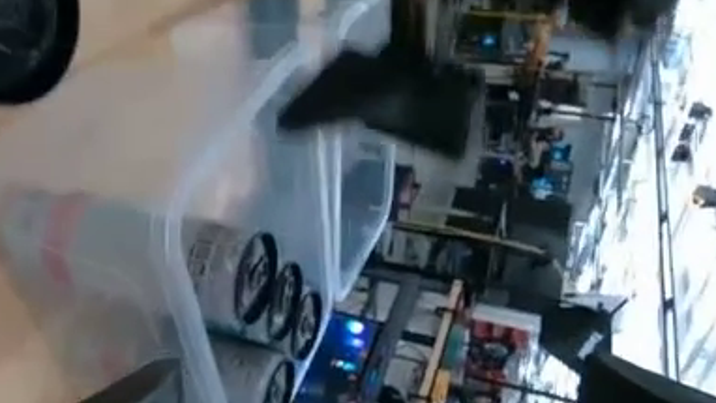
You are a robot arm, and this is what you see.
The gripper needs to line up with the can at column 255, row 368; what side-to-side move does that take, in inches?
left 1.9 inches
How far must I push the gripper forward so the fingertips line up with the can at column 255, row 368, in inches?
10.0 inches
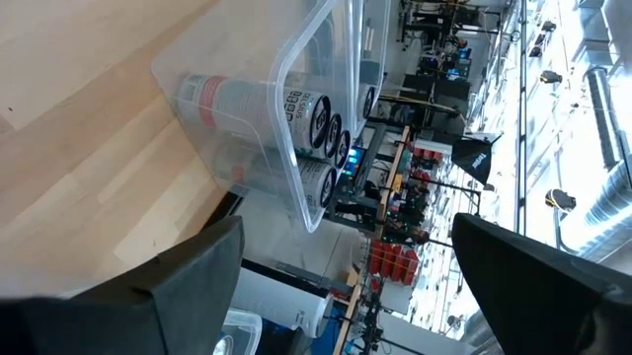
The gripper needs to line up with the can at column 306, row 104; what side-to-side move does that take, in inches?
left 0.6 inches
How far must I push the gripper forward so the fingertips line up with the can at column 306, row 104, in inches?
8.0 inches
